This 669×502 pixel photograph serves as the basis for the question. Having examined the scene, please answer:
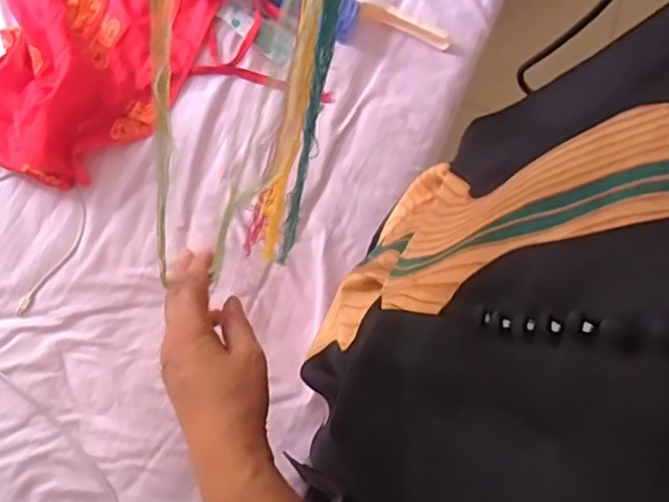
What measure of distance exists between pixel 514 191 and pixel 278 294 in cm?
52.8

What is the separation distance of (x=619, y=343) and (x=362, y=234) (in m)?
0.628

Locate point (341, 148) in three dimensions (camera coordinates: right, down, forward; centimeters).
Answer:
(0.5, -13.6, 86.1)

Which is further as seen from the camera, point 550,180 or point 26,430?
point 26,430

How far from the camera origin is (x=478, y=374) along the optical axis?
28.0cm

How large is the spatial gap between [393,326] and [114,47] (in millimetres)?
671

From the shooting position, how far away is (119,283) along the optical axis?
0.746 m

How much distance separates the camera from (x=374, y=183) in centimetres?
85.6

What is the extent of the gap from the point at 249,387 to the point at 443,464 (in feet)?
0.417

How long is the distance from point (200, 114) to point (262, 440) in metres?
0.595

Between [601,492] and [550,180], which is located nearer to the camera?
[601,492]

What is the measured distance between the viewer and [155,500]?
0.675m

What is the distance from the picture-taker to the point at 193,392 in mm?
361

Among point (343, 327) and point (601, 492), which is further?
point (343, 327)

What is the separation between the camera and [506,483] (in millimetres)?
253

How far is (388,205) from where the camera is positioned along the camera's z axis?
850mm

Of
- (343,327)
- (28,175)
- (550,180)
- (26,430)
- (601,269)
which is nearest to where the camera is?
(601,269)

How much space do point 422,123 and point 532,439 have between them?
2.327 ft

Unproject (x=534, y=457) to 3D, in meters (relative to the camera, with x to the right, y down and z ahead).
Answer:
(0.070, 0.075, 0.240)

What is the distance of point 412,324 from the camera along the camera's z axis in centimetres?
33.1

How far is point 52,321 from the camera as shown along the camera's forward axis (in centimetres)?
71.5

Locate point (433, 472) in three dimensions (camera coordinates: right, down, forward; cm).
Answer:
(4.4, 10.3, 30.1)

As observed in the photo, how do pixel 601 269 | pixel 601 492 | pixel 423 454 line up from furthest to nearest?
pixel 423 454 → pixel 601 269 → pixel 601 492
